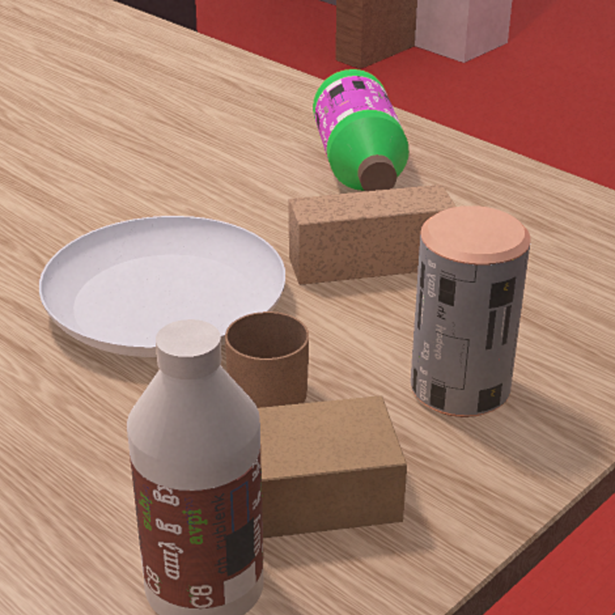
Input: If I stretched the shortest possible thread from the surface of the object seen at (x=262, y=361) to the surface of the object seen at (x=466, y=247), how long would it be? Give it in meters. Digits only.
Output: 0.067
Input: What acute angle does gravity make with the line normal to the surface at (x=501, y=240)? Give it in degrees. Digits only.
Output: 0
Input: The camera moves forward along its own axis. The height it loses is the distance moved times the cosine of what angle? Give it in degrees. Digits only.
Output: 56
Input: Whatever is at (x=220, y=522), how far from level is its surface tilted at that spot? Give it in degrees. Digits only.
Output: 90
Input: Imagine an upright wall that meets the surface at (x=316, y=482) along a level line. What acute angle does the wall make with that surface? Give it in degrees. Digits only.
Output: 1
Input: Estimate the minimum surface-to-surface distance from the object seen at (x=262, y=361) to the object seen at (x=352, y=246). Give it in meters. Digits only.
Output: 0.106
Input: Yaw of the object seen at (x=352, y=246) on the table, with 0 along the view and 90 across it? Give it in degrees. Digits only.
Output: 78
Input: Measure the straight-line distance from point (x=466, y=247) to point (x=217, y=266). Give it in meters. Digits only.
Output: 0.265
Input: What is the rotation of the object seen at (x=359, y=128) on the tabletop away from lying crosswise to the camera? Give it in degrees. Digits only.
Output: 82
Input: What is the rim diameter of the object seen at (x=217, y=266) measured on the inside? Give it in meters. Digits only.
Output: 0.173
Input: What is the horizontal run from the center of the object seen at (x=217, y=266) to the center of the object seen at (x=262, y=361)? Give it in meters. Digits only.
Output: 0.131
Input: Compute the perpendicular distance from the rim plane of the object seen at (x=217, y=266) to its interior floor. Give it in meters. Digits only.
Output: 0.022
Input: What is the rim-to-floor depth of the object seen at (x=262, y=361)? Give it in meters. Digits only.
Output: 0.044
